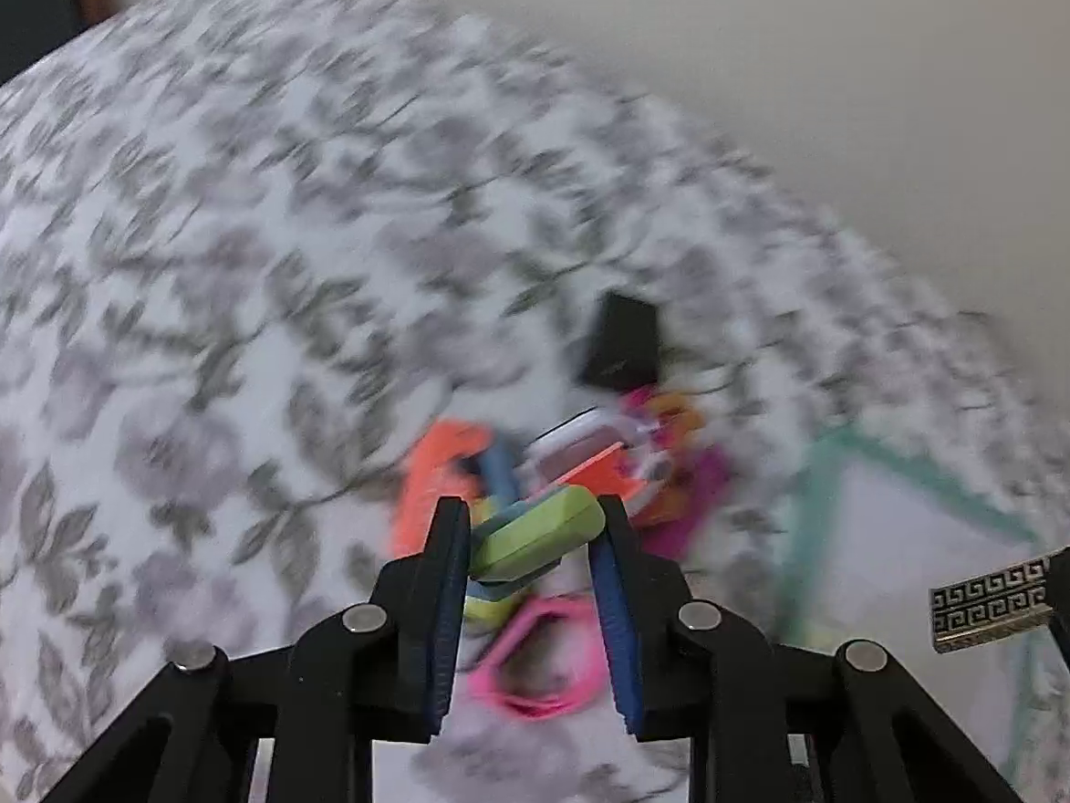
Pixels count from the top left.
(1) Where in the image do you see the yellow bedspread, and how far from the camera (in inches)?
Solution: Not visible
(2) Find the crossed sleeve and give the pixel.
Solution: No crossed sleeve in this image
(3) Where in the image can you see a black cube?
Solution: (622, 344)
